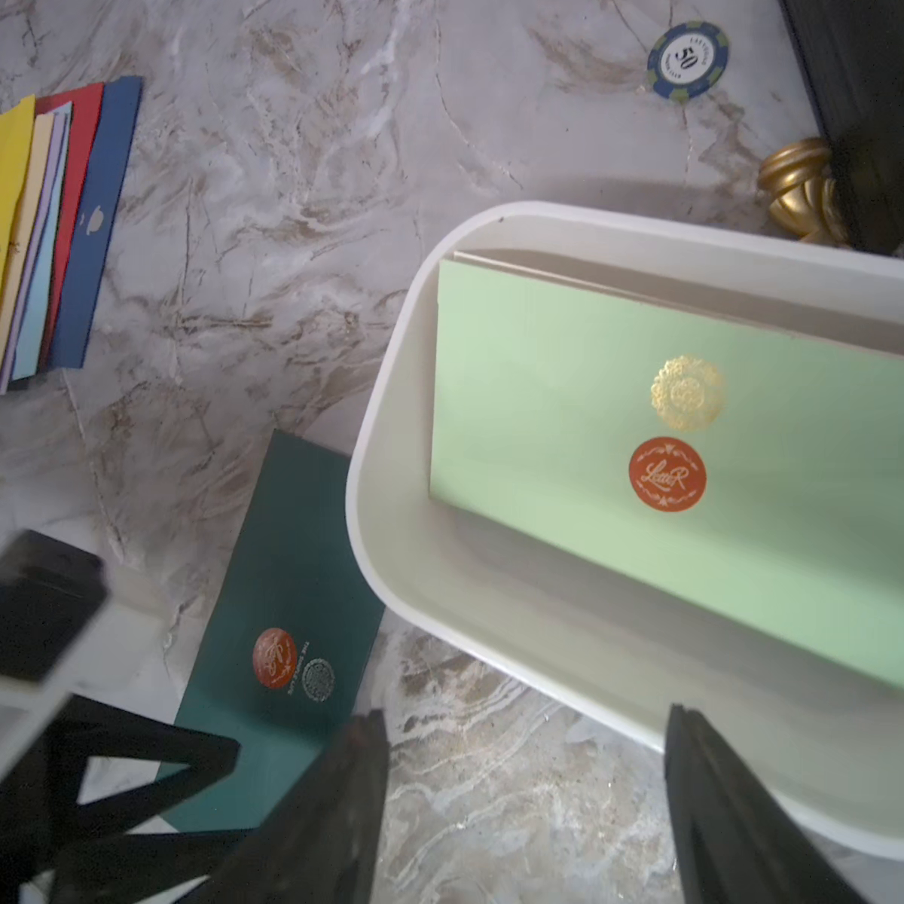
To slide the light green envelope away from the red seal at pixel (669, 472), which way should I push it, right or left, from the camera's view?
right
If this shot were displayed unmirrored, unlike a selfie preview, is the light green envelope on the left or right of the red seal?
right
